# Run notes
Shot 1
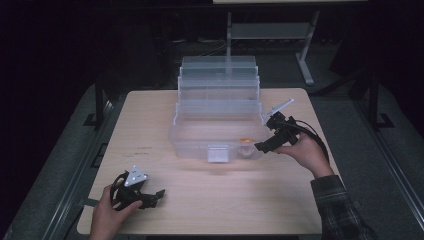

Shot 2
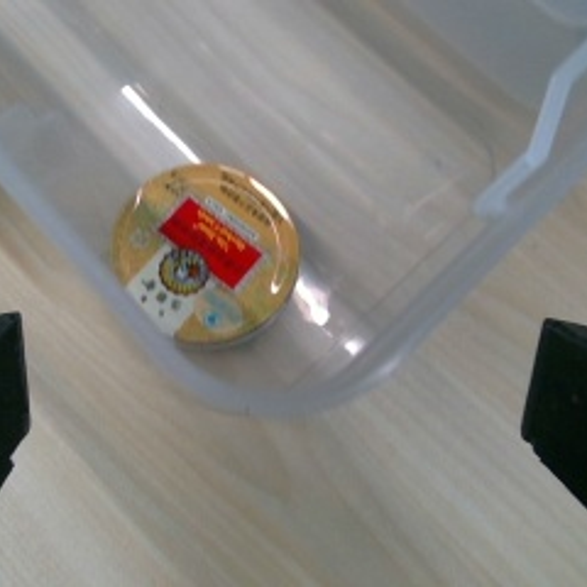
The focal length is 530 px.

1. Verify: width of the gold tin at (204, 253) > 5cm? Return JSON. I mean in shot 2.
{"result": true}
